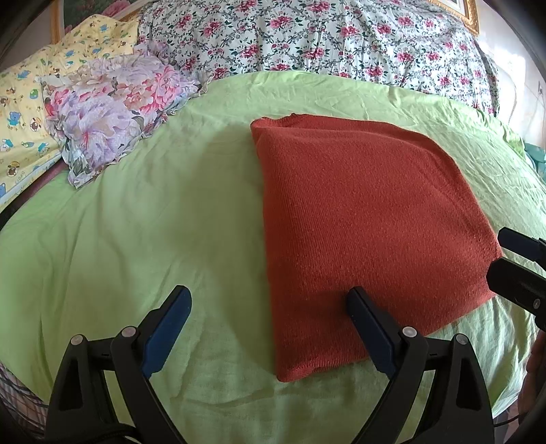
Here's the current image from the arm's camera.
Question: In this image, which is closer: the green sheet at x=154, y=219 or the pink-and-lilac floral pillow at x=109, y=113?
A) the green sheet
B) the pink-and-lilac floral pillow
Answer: A

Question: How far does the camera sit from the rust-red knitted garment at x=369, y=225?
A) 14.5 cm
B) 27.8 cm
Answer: A

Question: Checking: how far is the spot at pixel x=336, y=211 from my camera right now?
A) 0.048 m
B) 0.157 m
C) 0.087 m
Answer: B

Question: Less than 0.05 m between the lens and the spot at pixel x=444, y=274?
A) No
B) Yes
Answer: A

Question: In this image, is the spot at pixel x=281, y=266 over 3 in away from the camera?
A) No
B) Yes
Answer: B

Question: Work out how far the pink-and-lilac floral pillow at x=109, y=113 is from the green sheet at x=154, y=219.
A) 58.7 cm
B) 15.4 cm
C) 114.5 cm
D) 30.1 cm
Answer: D

